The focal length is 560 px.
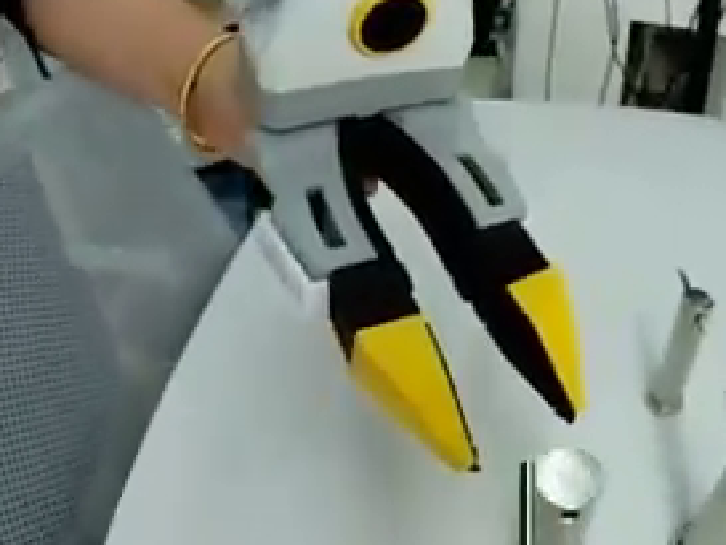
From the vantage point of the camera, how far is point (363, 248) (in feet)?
0.563

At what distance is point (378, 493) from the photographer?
0.210 m

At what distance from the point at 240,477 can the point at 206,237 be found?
18.7 centimetres

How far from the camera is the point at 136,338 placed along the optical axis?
30.7 centimetres

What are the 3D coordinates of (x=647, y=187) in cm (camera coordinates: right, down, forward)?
(21.1, -7.2, 38.8)

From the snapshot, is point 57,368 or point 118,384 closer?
point 57,368

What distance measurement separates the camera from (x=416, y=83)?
193 mm

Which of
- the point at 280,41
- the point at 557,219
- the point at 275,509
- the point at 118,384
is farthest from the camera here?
the point at 557,219

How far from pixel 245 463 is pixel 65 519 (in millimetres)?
113

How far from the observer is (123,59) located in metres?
0.270

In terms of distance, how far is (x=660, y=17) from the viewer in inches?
68.40

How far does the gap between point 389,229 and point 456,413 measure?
9.01 inches

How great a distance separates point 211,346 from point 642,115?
1.528ft

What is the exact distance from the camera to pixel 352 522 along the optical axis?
0.658 ft

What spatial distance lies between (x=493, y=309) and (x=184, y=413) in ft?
0.536

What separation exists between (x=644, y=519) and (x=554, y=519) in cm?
8.0

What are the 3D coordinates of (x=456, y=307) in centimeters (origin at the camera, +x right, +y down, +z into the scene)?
(4.9, 1.8, 29.6)

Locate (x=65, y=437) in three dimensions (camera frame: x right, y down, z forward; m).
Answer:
(-0.155, 0.072, 0.248)

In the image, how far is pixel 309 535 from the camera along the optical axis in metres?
0.199

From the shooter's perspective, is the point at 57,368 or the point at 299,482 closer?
the point at 299,482

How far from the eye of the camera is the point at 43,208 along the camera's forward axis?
26.0 cm

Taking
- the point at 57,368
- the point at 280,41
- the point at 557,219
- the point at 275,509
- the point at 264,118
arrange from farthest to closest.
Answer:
the point at 557,219 → the point at 57,368 → the point at 275,509 → the point at 264,118 → the point at 280,41

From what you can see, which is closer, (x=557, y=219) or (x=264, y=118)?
(x=264, y=118)
